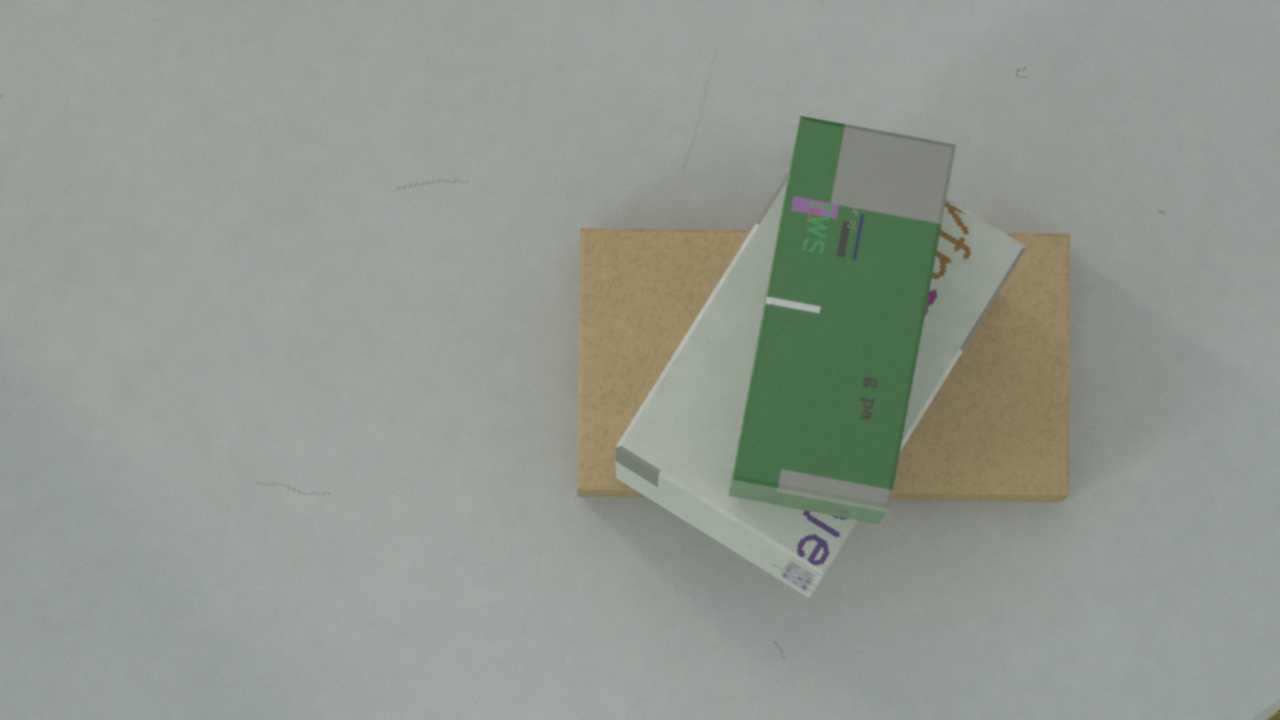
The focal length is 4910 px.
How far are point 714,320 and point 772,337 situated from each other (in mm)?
42

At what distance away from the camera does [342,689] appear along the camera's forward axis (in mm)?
1035

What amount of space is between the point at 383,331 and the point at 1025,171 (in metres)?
0.141

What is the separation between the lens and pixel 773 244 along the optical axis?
95.2 cm

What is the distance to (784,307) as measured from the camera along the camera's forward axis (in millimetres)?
910

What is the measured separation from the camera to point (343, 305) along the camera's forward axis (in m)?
1.044

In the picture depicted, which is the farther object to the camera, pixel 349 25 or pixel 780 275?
pixel 349 25

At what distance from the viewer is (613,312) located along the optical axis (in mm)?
1024

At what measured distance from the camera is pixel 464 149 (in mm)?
1048

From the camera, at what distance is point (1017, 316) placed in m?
1.024

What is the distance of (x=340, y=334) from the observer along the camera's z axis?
1.043 metres

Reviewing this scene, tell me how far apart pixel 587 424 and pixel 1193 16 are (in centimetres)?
15.9

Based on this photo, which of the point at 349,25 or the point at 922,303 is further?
the point at 349,25

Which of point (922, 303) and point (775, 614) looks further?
point (775, 614)

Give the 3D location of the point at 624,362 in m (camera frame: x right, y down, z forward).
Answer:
(-0.003, 0.001, 1.023)

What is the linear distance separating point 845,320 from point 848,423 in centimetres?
1.9

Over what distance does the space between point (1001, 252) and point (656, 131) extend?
0.396ft

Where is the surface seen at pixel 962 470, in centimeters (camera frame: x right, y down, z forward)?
(6.7, 2.3, 102.0)

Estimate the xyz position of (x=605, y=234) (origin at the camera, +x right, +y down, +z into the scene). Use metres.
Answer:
(-0.007, -0.026, 1.025)

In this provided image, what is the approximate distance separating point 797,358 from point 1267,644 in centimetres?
17.5

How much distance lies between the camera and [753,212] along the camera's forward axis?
3.433 feet
